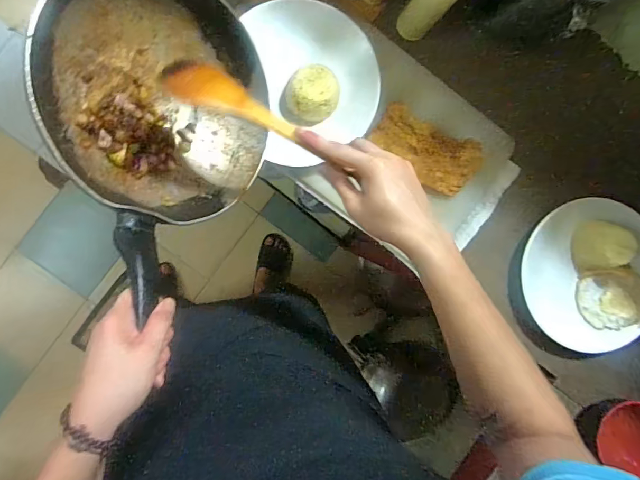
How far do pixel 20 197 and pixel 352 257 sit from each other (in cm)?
169.5

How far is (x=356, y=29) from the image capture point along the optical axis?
1.956ft

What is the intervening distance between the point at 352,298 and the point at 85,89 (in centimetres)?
119.9

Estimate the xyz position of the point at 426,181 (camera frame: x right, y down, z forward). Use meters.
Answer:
(0.166, -0.096, 0.658)

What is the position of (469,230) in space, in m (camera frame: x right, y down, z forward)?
(0.242, -0.018, 0.695)

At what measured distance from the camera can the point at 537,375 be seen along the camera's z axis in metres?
0.416

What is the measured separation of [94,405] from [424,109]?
629 mm

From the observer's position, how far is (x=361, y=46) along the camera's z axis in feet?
1.988

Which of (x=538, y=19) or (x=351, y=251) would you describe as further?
(x=351, y=251)

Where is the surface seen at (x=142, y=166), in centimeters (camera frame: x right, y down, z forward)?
(-21.2, -8.9, 46.8)

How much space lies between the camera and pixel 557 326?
725 mm

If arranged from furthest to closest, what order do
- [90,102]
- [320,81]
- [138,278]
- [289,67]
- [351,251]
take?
[351,251] → [289,67] → [320,81] → [90,102] → [138,278]

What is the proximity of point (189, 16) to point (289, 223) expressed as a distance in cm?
104.2

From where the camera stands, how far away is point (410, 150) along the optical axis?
0.645 metres

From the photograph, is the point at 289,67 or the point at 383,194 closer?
the point at 383,194

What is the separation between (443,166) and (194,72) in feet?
1.352

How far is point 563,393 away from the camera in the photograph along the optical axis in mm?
769

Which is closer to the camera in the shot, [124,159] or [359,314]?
[124,159]

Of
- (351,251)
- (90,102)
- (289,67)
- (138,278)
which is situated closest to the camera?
(138,278)

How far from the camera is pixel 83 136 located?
16.53 inches

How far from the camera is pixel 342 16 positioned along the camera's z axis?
59.1 cm

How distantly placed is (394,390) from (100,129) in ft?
3.924

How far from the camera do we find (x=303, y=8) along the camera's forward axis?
594 millimetres
